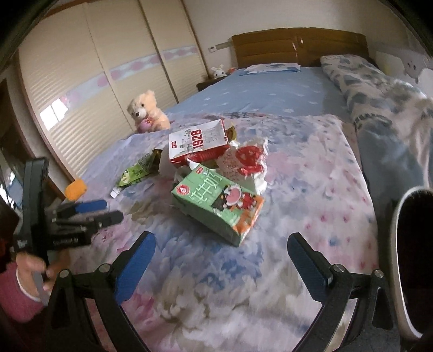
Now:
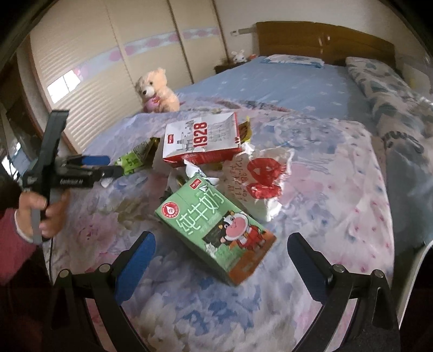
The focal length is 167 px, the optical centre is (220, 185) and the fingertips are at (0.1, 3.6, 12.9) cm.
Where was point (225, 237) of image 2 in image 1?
[226, 204]
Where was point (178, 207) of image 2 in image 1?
[189, 187]
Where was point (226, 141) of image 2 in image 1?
[217, 140]
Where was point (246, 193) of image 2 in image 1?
[237, 173]
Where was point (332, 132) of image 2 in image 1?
[305, 125]
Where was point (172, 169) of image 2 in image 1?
[177, 169]
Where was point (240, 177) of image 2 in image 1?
[231, 165]
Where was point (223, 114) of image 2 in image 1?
[213, 122]
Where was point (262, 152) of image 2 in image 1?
[245, 143]
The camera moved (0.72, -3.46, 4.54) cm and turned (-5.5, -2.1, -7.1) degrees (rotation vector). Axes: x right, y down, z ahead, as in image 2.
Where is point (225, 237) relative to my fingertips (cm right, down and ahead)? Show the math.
In image 1: (226, 204)
Lens distortion: small
Without the rotation = (226, 204) rotated by (5.5, 2.1, 7.1) degrees = (231, 189)
Shift in y = 189 - 237 = -48 px
Pixels from centre = 189 - 185 = 4 px
Depth = (focal length · move down - pixels from centre · move ahead) / shift = (167 · (-3.46) - 4 · 4.54) / (-48) = (-577.82 - 18.16) / (-48) = -595.98 / (-48) = 12.4 cm
Right of the camera = (x - centre x) · depth / focal length = (225 - 220) · 12.4 / 167 = 0.4 cm
Down from the camera = (y - centre y) · depth / focal length = (237 - 185) · 12.4 / 167 = 3.9 cm
From the fingertips = (right, down, depth) - fingertips = (0.4, 3.9, 12.4) - (0.1, 3.6, 12.9) = (0.3, 0.3, -0.5) cm
Between the fingers? yes
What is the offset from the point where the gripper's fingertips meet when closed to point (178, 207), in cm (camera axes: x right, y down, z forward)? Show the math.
In image 1: (189, 187)
Lens distortion: small
Without the rotation = (189, 187) rotated by (5.5, 2.1, 7.1) degrees = (196, 168)
Shift in y = 168 - 207 = -39 px
Pixels from centre = 168 - 185 = -17 px
Depth = (focal length · move down - pixels from centre · move ahead) / shift = (167 · (-3.46) - (-17) · 4.54) / (-39) = (-577.82 - (-77.18)) / (-39) = -500.64 / (-39) = 12.8 cm
Right of the camera = (x - centre x) · depth / focal length = (178 - 220) · 12.8 / 167 = -3.2 cm
Down from the camera = (y - centre y) · depth / focal length = (207 - 185) · 12.8 / 167 = 1.7 cm
From the fingertips = (right, down, depth) - fingertips = (-3.2, 1.7, 12.8) - (0.1, 3.6, 12.9) = (-3.3, -1.9, -0.1) cm
Between the fingers? no
